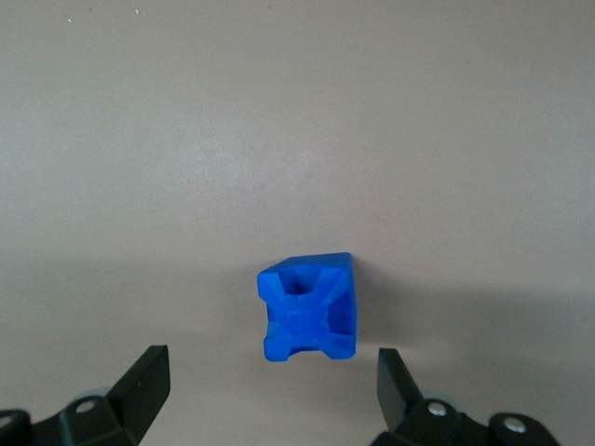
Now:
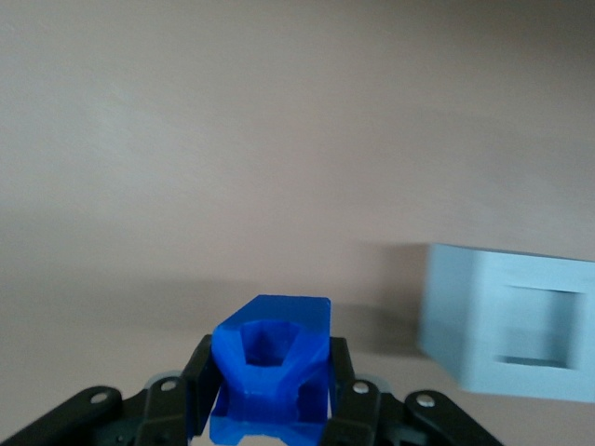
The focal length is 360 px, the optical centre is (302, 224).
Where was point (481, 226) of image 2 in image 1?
out of view
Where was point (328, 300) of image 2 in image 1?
moved
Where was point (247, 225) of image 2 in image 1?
[490, 147]
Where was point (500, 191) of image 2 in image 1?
out of view
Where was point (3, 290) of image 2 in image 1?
[224, 267]
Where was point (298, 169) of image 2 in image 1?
[545, 65]
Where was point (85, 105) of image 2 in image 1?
[278, 50]
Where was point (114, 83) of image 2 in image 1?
[305, 18]
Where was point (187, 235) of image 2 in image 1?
[418, 171]
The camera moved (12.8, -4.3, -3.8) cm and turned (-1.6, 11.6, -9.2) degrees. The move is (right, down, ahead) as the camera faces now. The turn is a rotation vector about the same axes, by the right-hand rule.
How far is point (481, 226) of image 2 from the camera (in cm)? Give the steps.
In image 1: out of view, so can't triangulate
Depth ≈ 30.4 cm
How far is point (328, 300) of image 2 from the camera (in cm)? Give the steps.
In image 1: it moved, so can't triangulate
Depth ≈ 20.0 cm
